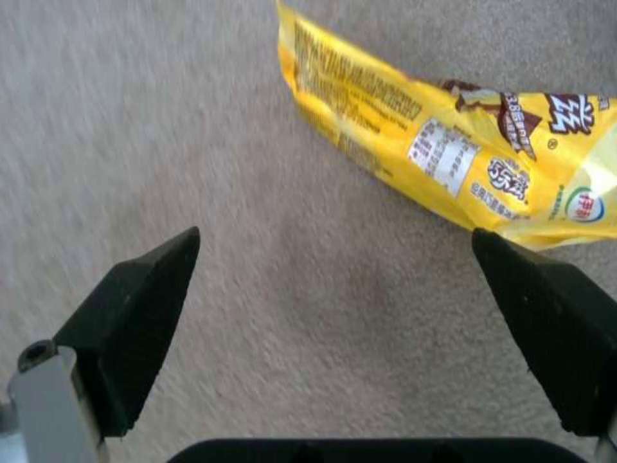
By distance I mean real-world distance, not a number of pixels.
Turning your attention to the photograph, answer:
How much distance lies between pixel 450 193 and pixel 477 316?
0.168ft

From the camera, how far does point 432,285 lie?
17.2cm

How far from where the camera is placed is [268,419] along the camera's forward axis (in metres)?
0.166

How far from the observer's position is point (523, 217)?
16.4cm

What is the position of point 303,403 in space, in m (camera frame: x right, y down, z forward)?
(-0.003, 0.069, 0.167)

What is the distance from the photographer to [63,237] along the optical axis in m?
0.199

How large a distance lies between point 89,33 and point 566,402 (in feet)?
1.039

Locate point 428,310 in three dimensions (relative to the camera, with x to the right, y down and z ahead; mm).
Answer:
(65, 32, 170)

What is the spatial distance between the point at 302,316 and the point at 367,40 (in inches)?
5.67

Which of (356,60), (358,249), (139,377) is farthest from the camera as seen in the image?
(358,249)

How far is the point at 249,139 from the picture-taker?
0.675ft

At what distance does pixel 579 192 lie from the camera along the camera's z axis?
156 millimetres

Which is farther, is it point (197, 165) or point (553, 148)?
point (197, 165)

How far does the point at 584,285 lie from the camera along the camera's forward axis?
8.4cm

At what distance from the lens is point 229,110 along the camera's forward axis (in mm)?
212

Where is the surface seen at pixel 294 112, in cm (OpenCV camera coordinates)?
(-1.0, -5.8, 20.6)

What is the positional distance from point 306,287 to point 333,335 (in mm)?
25

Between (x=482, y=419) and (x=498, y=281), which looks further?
(x=482, y=419)

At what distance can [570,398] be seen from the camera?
79 millimetres

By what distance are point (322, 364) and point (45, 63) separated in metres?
0.261

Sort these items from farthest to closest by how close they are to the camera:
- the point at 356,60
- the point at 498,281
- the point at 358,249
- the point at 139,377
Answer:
1. the point at 358,249
2. the point at 356,60
3. the point at 498,281
4. the point at 139,377

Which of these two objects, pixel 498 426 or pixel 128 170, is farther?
pixel 128 170

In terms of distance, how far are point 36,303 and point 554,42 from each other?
1.126 feet
